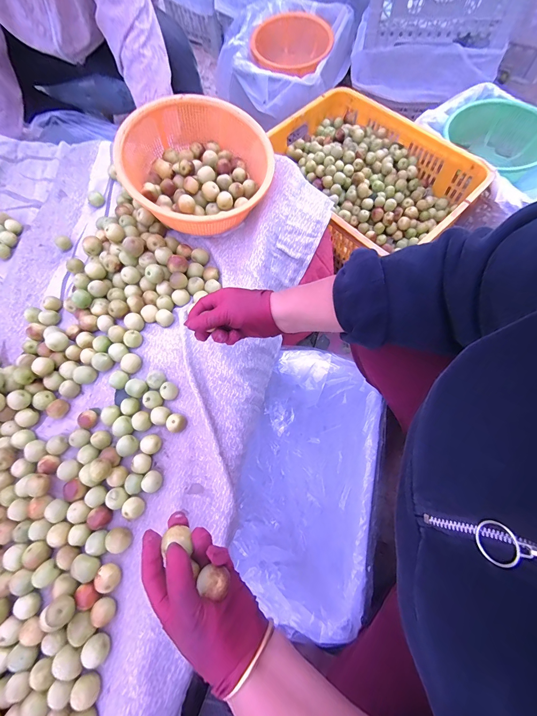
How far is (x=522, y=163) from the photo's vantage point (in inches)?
36.07

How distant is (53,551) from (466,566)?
19.30 inches

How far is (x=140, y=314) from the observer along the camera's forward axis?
524 millimetres

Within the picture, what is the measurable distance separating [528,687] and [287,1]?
5.695 ft

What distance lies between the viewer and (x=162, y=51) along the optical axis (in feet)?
2.29

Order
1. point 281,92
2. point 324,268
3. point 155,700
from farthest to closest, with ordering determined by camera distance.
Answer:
point 281,92
point 324,268
point 155,700

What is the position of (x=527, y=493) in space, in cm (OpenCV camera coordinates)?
(15.9, 8.3, 18.5)

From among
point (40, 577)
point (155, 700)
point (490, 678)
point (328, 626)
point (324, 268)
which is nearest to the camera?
point (490, 678)

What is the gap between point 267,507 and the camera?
607mm

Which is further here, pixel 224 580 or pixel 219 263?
pixel 219 263

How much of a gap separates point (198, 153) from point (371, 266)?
0.50m

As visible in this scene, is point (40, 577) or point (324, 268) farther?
point (324, 268)

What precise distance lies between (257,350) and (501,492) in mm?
363

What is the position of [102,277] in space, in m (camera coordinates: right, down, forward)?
(-0.303, -0.147, 0.550)

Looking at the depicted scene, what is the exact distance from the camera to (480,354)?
196 mm

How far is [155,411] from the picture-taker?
0.46 m

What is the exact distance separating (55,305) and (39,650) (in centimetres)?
50.8

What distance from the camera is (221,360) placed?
473mm

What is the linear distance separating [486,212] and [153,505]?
41.37 inches

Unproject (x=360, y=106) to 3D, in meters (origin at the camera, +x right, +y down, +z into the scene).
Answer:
(0.269, -0.737, 0.884)

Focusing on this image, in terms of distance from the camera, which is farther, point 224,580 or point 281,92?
point 281,92

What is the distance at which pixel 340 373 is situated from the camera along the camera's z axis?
57.5 centimetres

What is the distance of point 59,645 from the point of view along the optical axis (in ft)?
1.21
